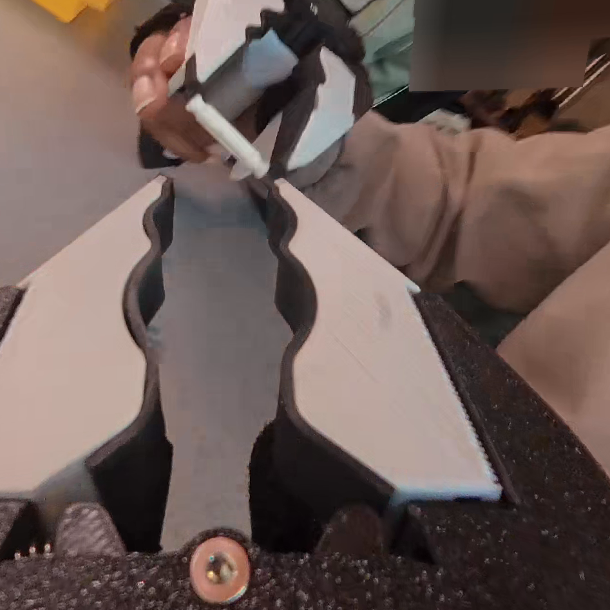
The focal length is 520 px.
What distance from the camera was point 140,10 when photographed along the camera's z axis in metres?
0.502

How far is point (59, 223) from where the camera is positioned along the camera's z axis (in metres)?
0.233

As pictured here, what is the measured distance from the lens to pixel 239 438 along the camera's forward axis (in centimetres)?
23.6

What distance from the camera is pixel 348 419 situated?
0.076 meters

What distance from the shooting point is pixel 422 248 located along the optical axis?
0.436 metres

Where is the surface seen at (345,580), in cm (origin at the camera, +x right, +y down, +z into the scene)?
(0.3, 2.7, 5.6)

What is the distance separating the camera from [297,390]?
0.259 feet

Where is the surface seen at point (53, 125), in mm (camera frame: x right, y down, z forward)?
(-149, -106, 276)

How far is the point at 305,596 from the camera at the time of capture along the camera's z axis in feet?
0.179

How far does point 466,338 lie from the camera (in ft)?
0.301

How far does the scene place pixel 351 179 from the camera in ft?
1.329

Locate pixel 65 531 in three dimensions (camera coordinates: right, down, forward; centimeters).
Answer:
(-2.7, 2.5, 5.9)
